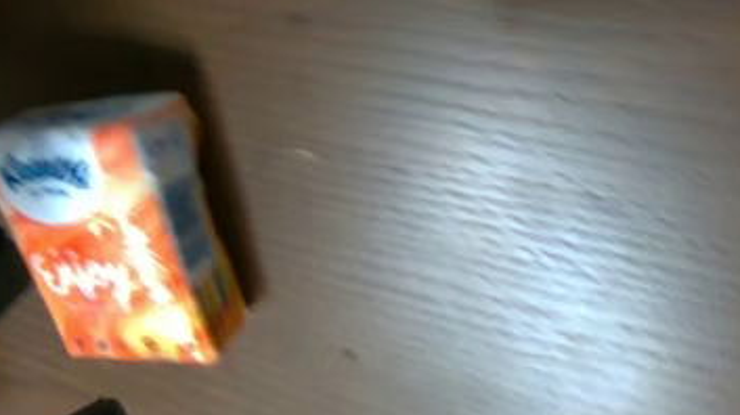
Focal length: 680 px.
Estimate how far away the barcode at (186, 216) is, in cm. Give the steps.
Real size: about 2.4 cm
Edge pixels: (176, 181), (201, 265)
Size in the image = sqrt((201 - 176)^2 + (265 - 181)^2) = 88 px
Depth = focal length * real size / size in the image = 680 * 2.4 / 88 = 18.5 cm
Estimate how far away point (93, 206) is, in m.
0.17
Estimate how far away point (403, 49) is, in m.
0.16
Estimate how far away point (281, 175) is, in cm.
18.6
